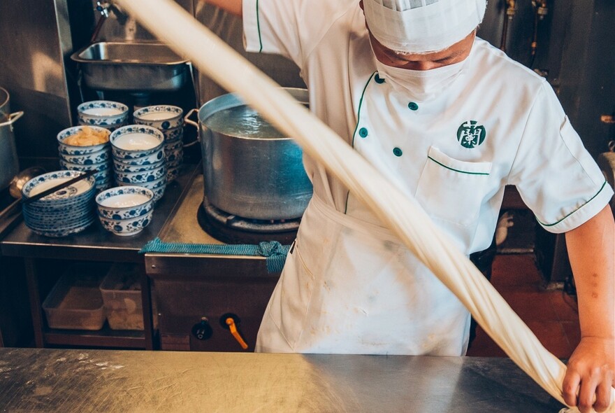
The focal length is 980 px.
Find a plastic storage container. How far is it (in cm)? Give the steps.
Location: (123, 297)
Edges: (119, 264), (126, 329)
Apparent span = √((126 - 119)² + (329 - 264)²) = 65 px
Actual span ≈ 17.5 cm
Distance from the camera = focal length · actual span / apparent span = 980 · 17.5 / 65 = 263.8 cm
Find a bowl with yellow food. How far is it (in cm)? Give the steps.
Location: (82, 140)
Edges: (58, 143), (108, 137)
Apparent span = √((108 - 58)² + (143 - 137)²) = 50 px
Actual span ≈ 13.2 cm
Distance from the camera = focal length · actual span / apparent span = 980 · 13.2 / 50 = 258.7 cm
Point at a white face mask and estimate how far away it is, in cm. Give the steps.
Location: (420, 79)
Edges: (380, 77), (460, 73)
Apparent span = √((460 - 380)² + (77 - 73)²) = 80 px
Actual span ≈ 14.4 cm
Distance from the camera = focal length · actual span / apparent span = 980 · 14.4 / 80 = 176.4 cm
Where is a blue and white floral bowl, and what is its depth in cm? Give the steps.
Location: (124, 202)
Edges: (96, 206), (153, 199)
Apparent span = √((153 - 96)² + (206 - 199)²) = 57 px
Actual span ≈ 14.4 cm
Distance from the camera = focal length · actual span / apparent span = 980 · 14.4 / 57 = 247.6 cm
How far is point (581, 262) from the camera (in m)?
1.76
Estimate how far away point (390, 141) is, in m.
1.84
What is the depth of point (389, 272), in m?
1.90
